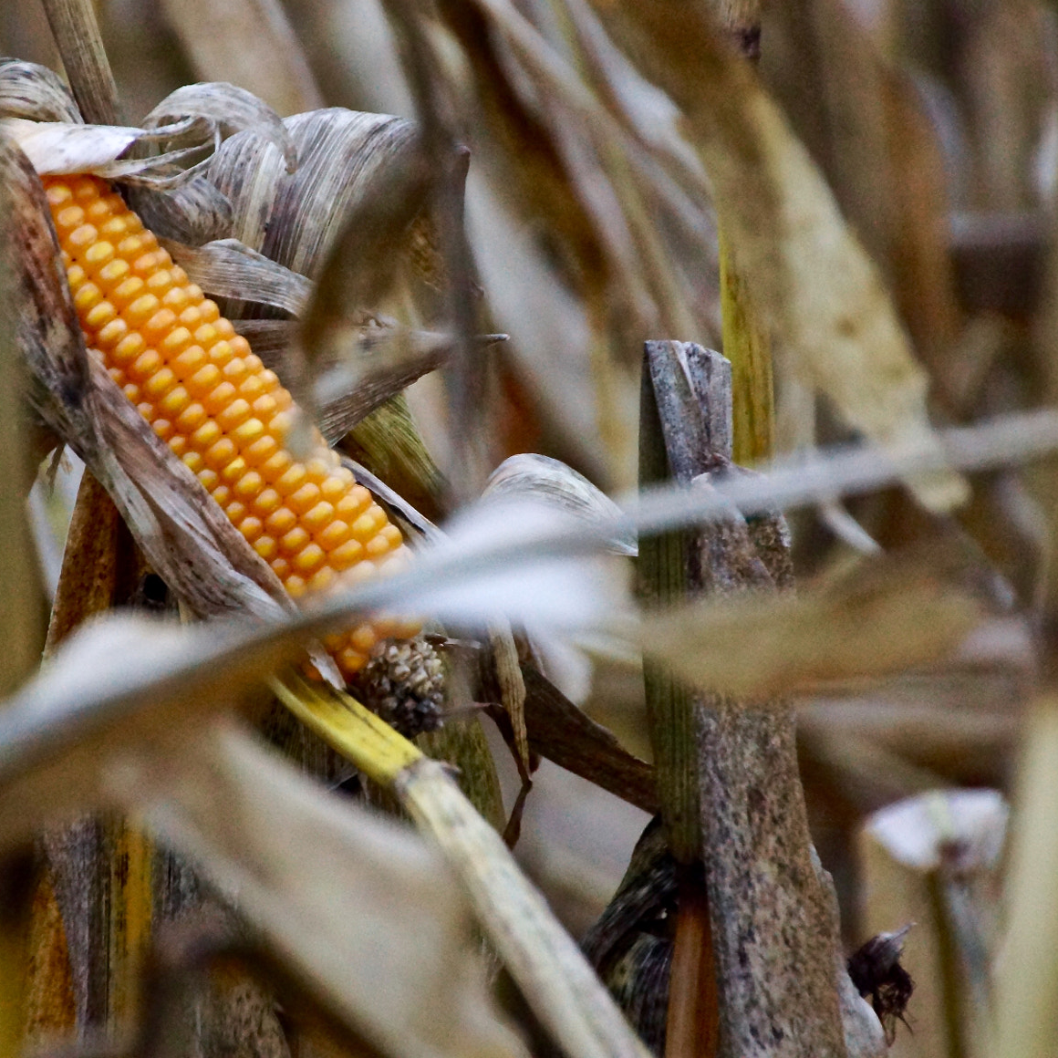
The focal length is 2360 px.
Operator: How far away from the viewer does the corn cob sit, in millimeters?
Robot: The corn cob is at a depth of 658 mm.
